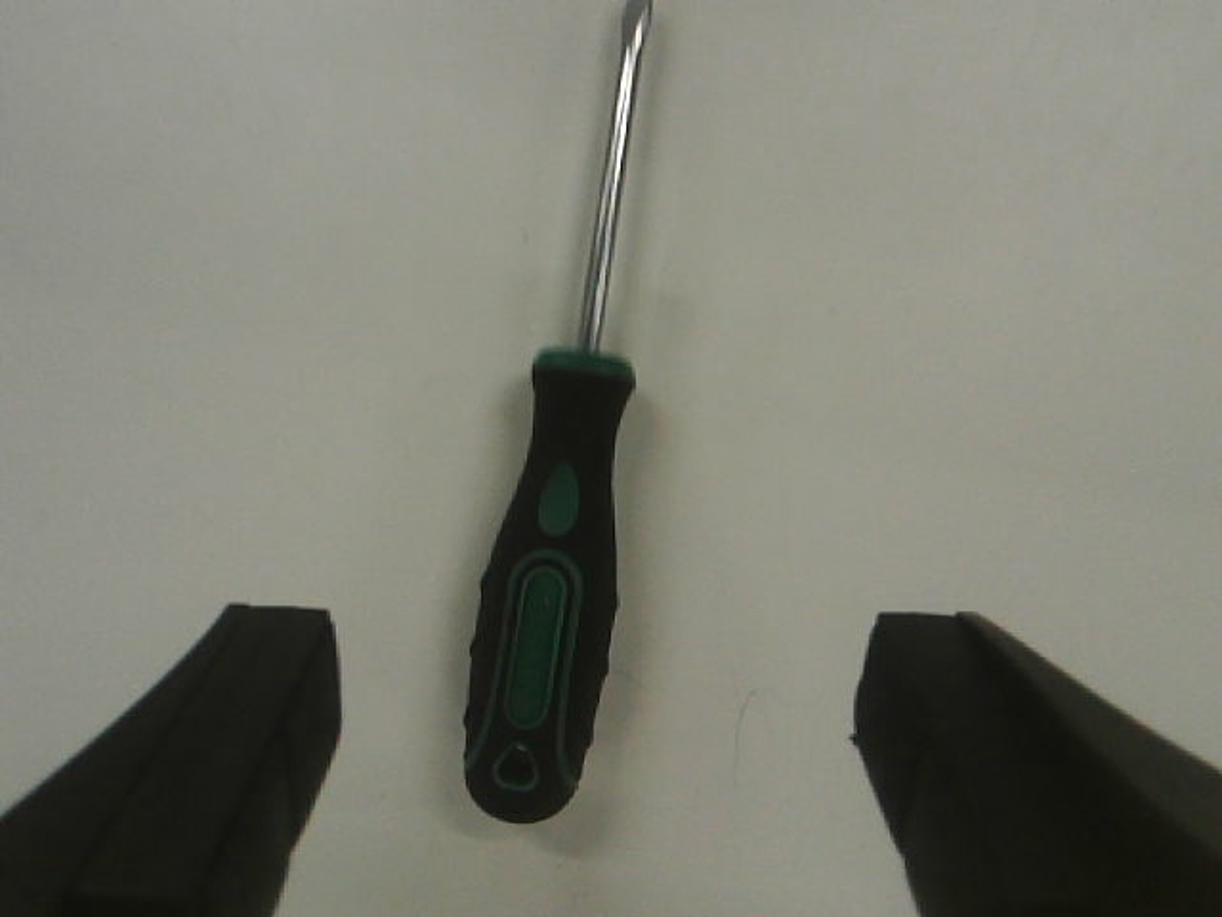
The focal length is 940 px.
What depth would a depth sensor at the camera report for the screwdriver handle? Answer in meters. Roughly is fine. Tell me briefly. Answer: Looks like 0.21 metres.
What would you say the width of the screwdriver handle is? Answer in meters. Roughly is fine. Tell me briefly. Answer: Best guess: 0.03 metres.
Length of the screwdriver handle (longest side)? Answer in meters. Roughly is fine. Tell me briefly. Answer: About 0.11 metres.
